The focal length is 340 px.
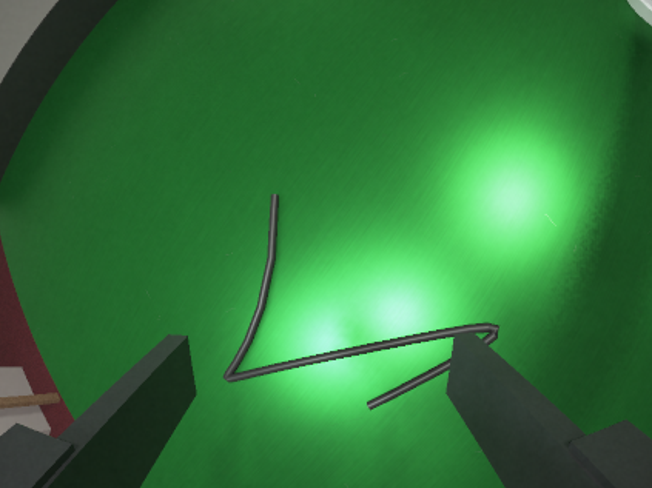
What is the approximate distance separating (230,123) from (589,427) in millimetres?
369

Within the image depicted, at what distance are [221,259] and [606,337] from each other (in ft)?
0.936

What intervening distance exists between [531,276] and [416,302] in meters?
0.077

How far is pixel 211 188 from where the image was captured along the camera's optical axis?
0.268 meters

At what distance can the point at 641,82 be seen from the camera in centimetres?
17.9

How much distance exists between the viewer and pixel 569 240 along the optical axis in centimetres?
18.3

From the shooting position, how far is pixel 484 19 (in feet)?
0.762

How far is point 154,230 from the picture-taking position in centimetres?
27.9

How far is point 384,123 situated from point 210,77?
192 mm

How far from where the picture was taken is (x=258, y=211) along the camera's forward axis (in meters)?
0.250

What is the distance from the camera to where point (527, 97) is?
0.209 meters

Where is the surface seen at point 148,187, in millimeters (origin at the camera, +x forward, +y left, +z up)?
(293, 172, 56)

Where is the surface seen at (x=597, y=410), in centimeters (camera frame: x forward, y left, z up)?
(15.3, -18.1, -10.9)

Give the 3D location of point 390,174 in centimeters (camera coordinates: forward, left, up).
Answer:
(22.7, -4.5, 4.8)

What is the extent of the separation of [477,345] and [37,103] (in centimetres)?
78.0

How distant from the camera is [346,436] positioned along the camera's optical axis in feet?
0.650

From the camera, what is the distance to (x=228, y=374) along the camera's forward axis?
22.4 cm

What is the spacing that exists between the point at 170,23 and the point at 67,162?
238 mm
